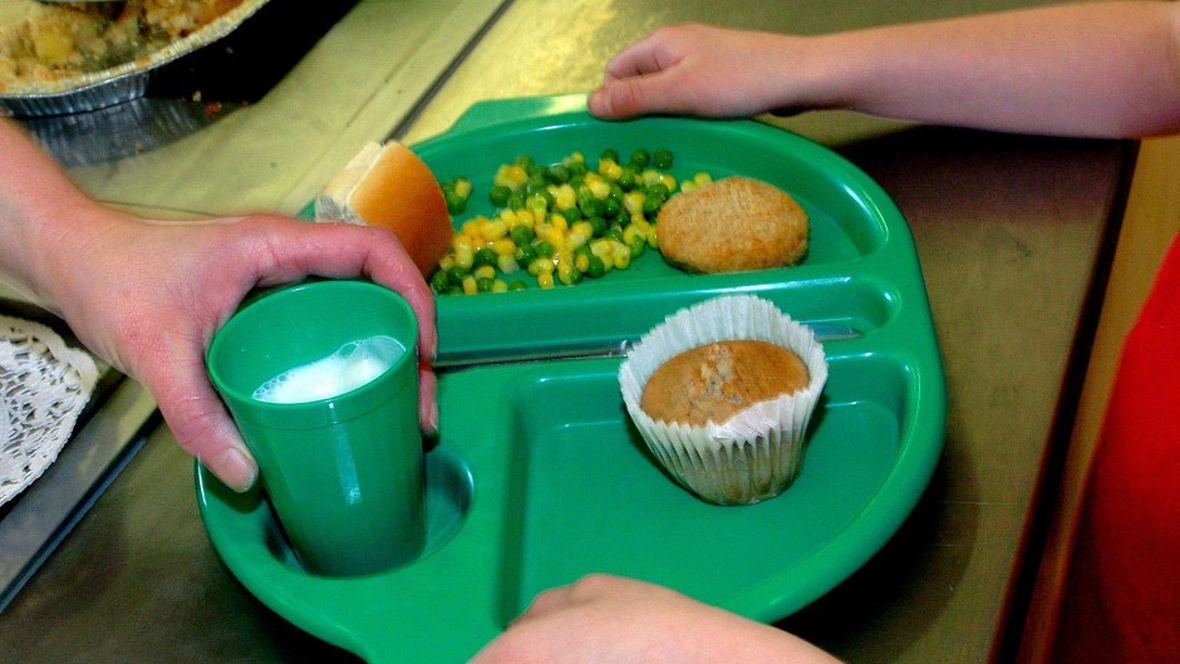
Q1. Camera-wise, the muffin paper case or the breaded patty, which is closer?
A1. The muffin paper case is in front.

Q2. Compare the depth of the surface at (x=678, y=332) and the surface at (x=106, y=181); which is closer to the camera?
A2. The nearer one is the surface at (x=678, y=332).

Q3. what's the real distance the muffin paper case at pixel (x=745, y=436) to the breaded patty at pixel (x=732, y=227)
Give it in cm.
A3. 13.7 cm or so.

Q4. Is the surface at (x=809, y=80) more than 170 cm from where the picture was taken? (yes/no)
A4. No

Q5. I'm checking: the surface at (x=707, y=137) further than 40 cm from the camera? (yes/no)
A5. Yes

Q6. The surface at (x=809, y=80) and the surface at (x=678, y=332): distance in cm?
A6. About 17.2 cm.

